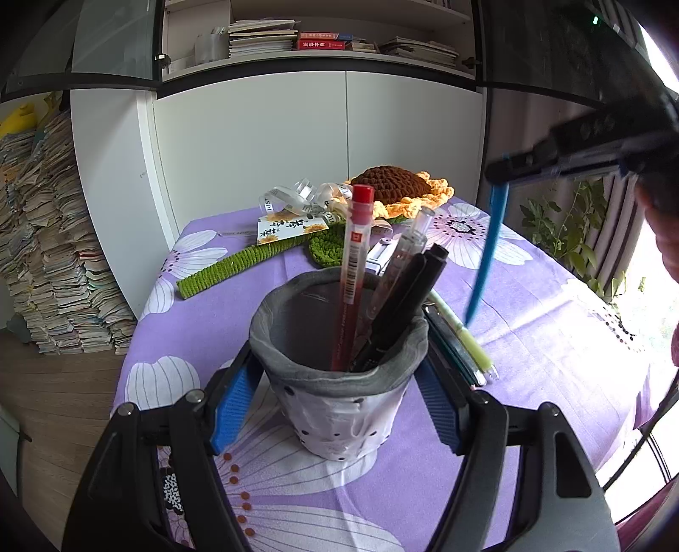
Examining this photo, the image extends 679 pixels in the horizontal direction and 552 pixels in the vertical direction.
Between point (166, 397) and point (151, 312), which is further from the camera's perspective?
point (151, 312)

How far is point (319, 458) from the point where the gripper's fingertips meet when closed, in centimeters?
7.8

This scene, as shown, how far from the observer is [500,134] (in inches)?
28.46

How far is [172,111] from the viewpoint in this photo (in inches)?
17.68

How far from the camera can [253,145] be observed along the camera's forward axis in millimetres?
579

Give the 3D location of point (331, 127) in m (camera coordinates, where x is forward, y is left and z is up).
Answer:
(0.614, 0.026, 0.401)

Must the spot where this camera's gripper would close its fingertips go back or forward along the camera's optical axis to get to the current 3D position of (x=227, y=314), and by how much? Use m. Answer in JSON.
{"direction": "forward", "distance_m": 0.109}

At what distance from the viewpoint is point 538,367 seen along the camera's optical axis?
0.563ft

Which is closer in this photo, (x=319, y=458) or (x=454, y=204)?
(x=319, y=458)

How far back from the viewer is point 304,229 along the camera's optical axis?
315 millimetres

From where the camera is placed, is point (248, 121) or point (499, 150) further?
point (499, 150)

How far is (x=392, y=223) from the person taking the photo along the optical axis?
0.388 meters

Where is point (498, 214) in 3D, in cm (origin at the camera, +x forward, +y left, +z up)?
(15.5, -11.1, 4.4)

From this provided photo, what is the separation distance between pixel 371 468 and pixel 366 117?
0.751m

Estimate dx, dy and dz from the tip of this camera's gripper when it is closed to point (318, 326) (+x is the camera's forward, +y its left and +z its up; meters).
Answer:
(-0.001, 0.011, 0.010)

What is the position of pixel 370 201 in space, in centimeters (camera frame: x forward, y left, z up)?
(8.9, -1.0, 2.7)

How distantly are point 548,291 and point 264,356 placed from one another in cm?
33.3

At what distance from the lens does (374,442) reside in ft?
0.384

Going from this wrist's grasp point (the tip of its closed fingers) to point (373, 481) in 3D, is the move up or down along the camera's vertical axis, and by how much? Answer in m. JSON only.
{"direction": "down", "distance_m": 0.086}

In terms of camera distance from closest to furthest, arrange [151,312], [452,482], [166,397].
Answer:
1. [452,482]
2. [166,397]
3. [151,312]

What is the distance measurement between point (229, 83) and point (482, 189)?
936 mm

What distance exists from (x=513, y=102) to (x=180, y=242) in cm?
106.3

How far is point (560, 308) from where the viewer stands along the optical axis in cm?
22.6

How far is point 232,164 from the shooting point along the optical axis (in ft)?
1.936

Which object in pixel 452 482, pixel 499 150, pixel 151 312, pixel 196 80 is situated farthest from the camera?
pixel 499 150

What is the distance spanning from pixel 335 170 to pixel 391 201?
1.342 ft

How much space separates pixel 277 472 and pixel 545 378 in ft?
0.730
